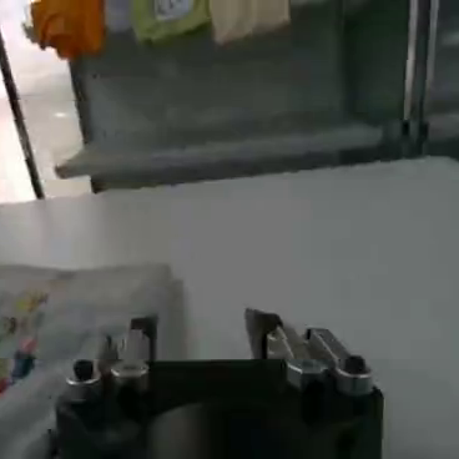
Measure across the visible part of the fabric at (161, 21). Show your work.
Actual span ≈ 18.9 cm
Edges: (132, 21), (208, 21)
Span in the image = 208 − 132 = 76 px
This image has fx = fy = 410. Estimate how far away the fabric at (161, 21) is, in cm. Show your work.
Depth = focal length × actual span / span in the image = 410 × 18.9 / 76 = 102.0 cm
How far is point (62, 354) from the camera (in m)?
0.270
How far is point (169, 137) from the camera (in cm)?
134.2
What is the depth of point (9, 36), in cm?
160.4
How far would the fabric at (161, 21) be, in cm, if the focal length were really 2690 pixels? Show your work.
Depth = focal length × actual span / span in the image = 2690 × 18.9 / 76 = 669.0 cm
